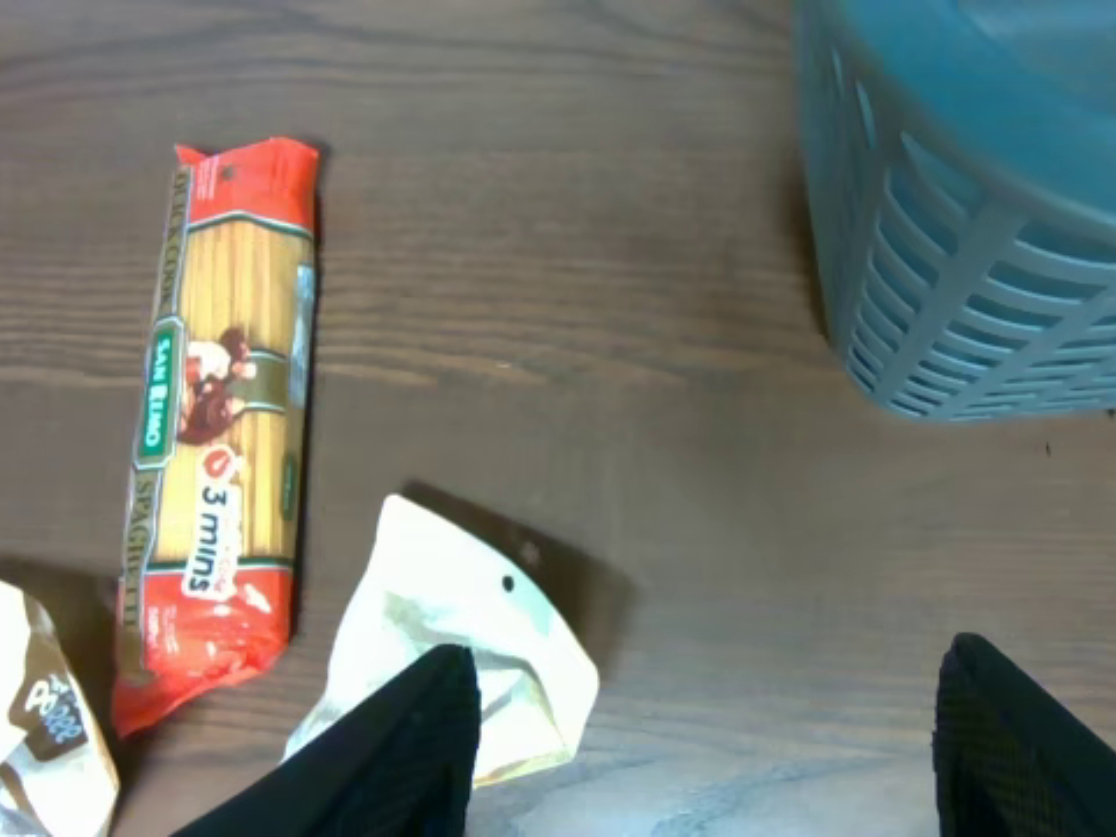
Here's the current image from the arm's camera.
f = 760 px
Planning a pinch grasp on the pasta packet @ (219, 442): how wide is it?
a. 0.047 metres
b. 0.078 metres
b
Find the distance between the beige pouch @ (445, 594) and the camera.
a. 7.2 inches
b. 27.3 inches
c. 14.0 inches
c
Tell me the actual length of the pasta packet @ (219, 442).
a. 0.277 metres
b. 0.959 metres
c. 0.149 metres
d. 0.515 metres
a
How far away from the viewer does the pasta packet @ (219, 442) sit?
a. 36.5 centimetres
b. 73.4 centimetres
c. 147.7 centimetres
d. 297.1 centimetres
a
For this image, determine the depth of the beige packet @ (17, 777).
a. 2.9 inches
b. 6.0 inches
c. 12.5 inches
c
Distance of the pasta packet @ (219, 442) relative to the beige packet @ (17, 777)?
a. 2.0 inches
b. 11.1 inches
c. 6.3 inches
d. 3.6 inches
c
